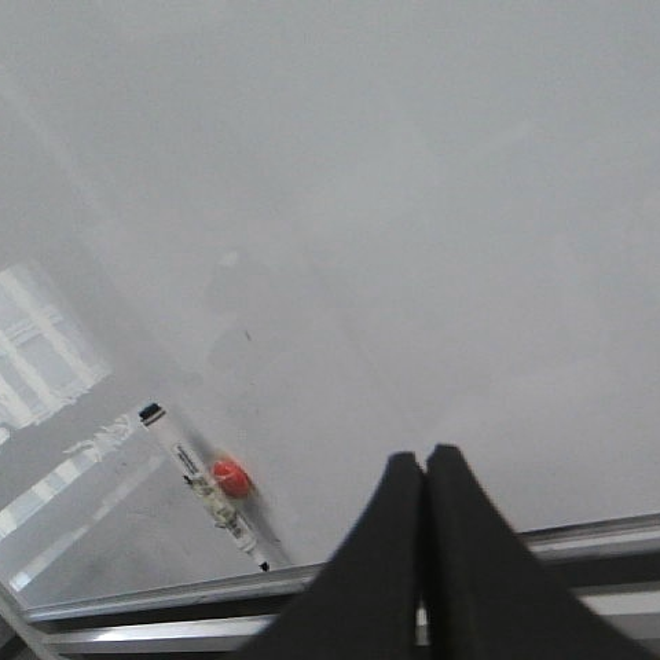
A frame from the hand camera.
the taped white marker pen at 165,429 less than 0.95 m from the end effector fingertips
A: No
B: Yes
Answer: B: Yes
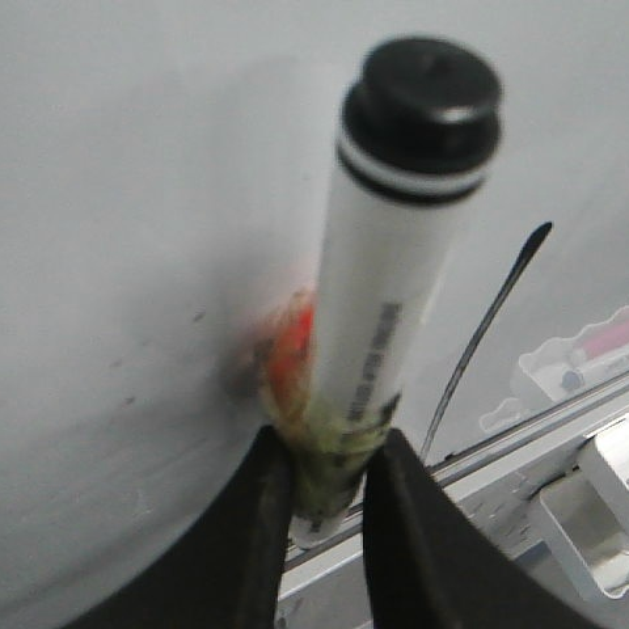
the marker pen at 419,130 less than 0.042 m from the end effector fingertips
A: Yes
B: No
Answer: B: No
